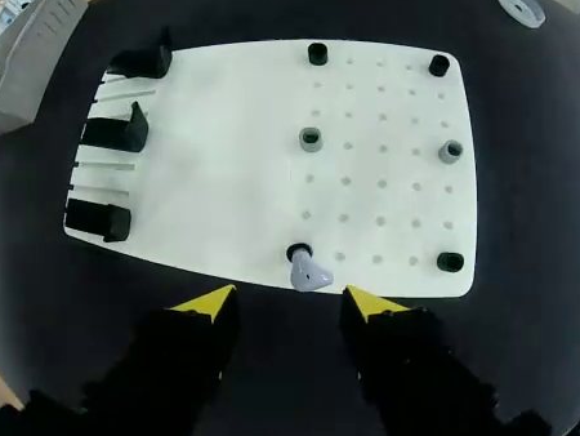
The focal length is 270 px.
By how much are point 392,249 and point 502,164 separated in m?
0.097

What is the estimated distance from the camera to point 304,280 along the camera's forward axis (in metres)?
0.109

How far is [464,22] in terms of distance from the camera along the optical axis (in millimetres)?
148

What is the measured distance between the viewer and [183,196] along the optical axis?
15.7 centimetres

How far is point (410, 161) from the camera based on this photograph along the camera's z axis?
139 millimetres

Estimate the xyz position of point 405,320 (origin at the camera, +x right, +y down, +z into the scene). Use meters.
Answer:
(0.041, 0.038, 0.087)

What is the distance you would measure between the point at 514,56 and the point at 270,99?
0.212 metres

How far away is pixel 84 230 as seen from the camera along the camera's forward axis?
14.5 cm

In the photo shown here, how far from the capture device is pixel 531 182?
13.0cm

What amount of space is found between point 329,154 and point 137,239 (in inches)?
5.23

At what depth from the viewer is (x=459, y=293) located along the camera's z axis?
0.128 metres

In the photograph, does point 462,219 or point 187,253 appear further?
point 187,253

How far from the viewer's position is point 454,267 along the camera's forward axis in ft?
0.392

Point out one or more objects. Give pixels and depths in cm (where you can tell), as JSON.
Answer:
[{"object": "grey box", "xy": [25, 61]}, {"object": "lilac earbud", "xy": [311, 274], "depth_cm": 10.9}]

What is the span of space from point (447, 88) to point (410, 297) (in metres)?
0.131

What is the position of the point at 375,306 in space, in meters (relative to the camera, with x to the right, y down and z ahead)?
(0.033, 0.035, 0.100)
